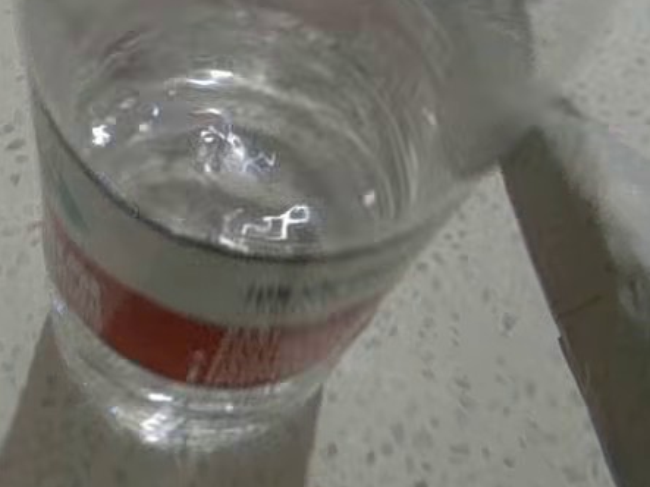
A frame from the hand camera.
### Which is closer to the camera if you compare point column 355, row 364 and point column 145, row 376?
A) point column 355, row 364
B) point column 145, row 376
B

### Checking: how far is point column 577, row 464 from my camera right now?
A) 0.222 meters
B) 0.393 meters
A

### How far off is point column 135, row 443 from whoever took this picture?
A) 0.128 meters
B) 0.328 meters
C) 0.205 meters
C

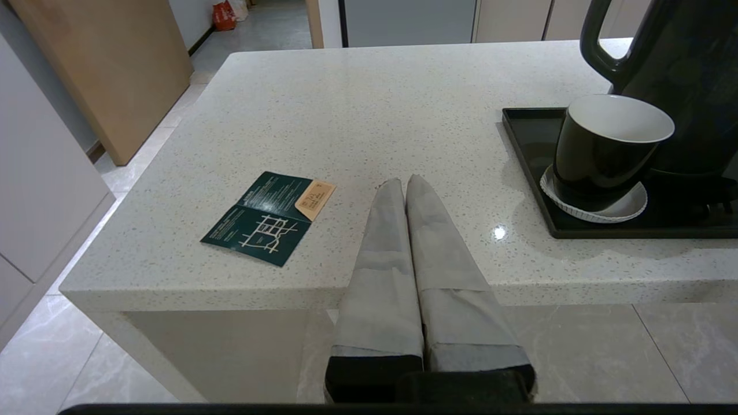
### Which is closer to the camera if you compare point column 82, row 318 and point column 596, row 225?
A) point column 596, row 225
B) point column 82, row 318
A

### Checking: how far is point column 99, row 46 from my camera right now?
A) 3.178 meters
B) 1.792 meters
B

### How far off is point column 553, row 348 from whoever took this picture?
A) 3.341 meters
B) 1.612 meters
C) 2.321 meters
D) 1.120 meters
D

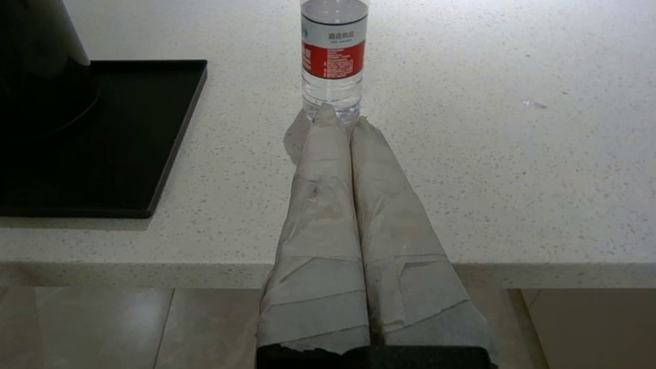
### Checking: how far is point column 608, row 157 from my camera right now?
A) 0.435 meters
B) 0.220 meters
A

### How far off is point column 604, row 214 from whoever took this picture?
A) 0.191 meters
B) 0.047 meters
C) 0.387 meters
D) 0.094 meters
C

